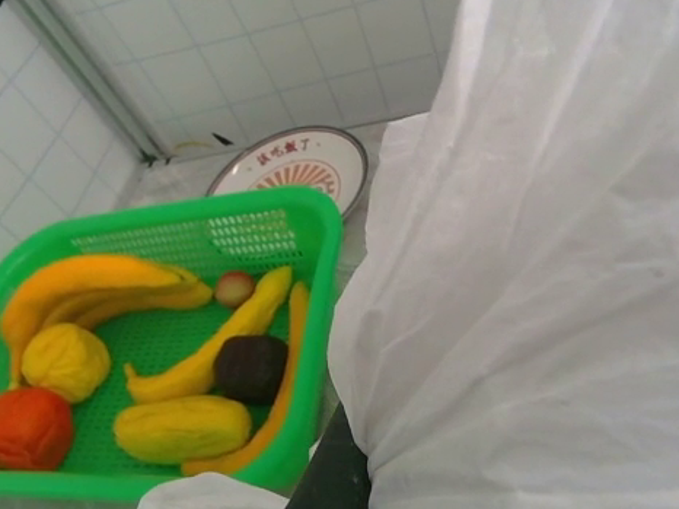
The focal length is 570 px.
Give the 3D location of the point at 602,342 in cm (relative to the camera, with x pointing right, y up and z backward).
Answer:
(3.2, -1.1, -6.9)

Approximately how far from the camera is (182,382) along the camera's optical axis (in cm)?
49.0

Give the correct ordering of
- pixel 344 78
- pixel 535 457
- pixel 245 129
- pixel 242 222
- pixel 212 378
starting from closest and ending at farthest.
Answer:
pixel 535 457 < pixel 212 378 < pixel 242 222 < pixel 344 78 < pixel 245 129

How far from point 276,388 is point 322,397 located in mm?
41

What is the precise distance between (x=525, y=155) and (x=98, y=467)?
0.521 meters

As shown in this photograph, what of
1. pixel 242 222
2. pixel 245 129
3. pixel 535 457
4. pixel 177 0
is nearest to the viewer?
pixel 535 457

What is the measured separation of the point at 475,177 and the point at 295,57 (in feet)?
2.226

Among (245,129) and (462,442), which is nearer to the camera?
(462,442)

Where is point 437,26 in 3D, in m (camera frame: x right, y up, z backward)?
(0.116, 0.268, -0.656)

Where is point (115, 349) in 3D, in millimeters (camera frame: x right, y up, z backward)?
(-223, -94, -586)

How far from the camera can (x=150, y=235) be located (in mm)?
568

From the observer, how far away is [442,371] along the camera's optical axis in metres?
0.077

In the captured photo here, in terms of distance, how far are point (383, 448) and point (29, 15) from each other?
2.556 ft

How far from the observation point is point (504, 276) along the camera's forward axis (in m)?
0.080

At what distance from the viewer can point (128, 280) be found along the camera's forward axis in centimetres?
51.3

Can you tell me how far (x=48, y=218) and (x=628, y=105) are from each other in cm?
73.6

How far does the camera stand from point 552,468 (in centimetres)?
6.7

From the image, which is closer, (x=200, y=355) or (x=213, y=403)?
(x=213, y=403)

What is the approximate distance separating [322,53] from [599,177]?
2.222ft

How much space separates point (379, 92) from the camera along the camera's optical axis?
74.3cm

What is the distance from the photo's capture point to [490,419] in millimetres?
70

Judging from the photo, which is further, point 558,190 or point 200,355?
point 200,355

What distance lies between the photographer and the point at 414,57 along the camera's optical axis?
27.32 inches
